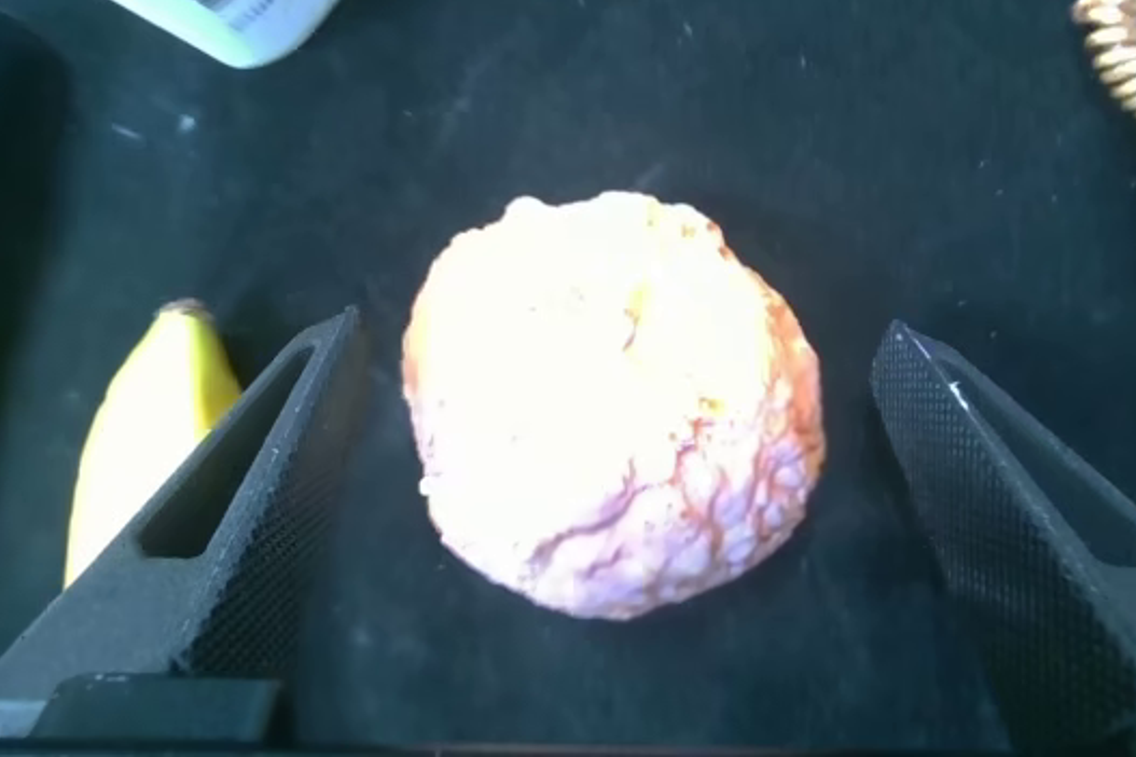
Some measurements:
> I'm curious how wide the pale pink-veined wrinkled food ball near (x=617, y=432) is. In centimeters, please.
I'd put it at 7 cm.
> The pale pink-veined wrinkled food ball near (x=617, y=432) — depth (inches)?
The pale pink-veined wrinkled food ball near (x=617, y=432) sits about 4 in away.
